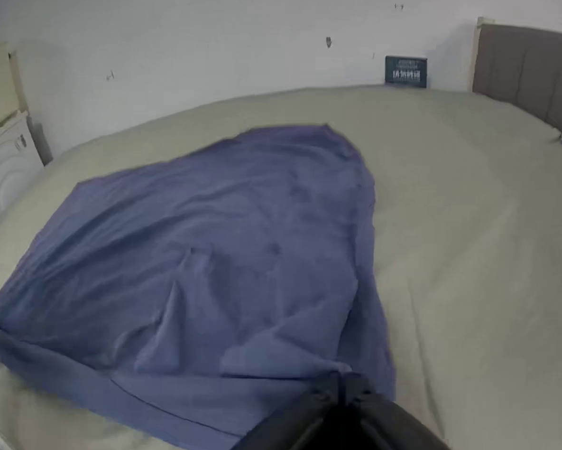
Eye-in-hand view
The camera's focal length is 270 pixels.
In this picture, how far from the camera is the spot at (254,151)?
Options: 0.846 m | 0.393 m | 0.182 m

0.393 m

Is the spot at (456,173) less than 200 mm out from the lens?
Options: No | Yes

No

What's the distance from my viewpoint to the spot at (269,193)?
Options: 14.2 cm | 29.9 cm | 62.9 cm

29.9 cm

